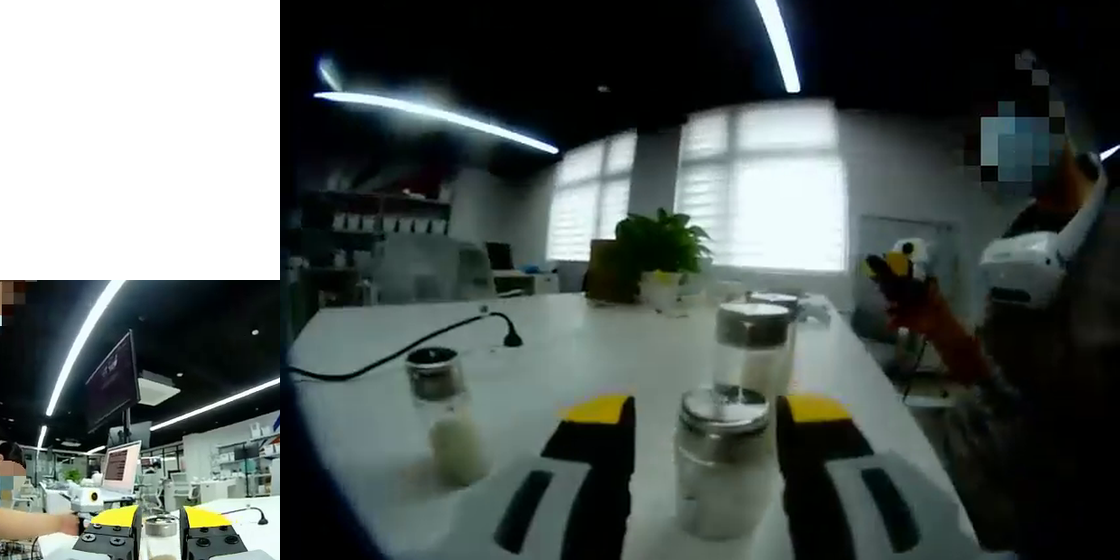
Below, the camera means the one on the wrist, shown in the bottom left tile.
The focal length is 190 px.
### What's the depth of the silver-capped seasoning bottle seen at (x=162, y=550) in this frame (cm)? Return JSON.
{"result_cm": 25.3}

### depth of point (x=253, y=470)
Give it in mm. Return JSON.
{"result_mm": 3428}

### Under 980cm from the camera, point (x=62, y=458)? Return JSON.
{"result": true}

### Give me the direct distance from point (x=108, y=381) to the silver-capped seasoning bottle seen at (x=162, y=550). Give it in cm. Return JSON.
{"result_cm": 85.8}

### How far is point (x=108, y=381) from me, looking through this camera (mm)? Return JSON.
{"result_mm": 981}

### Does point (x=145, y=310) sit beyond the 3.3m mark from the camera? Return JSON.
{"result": false}

